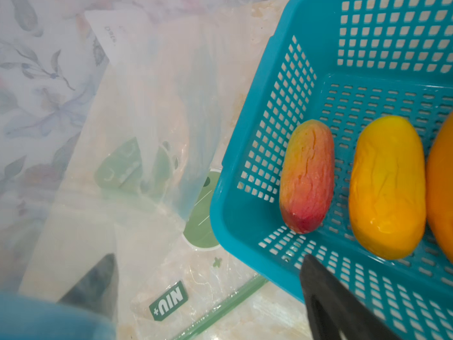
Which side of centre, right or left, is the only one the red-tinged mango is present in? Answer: right
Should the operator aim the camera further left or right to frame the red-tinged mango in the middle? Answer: right
